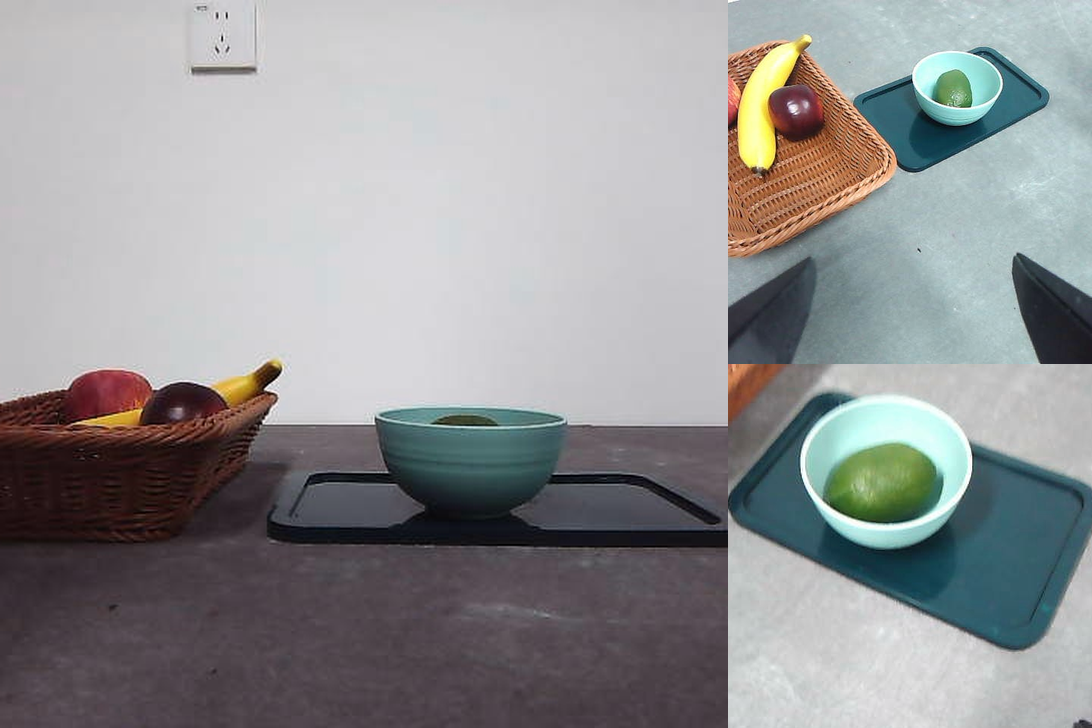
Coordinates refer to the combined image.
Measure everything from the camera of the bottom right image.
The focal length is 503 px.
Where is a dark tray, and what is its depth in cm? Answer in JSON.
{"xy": [1022, 563], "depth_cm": 38.2}
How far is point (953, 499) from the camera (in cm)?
34.1
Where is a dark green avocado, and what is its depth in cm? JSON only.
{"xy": [882, 483], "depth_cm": 35.1}
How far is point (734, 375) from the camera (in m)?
0.395
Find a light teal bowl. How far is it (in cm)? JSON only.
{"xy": [949, 444], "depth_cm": 37.3}
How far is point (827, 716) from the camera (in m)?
0.332
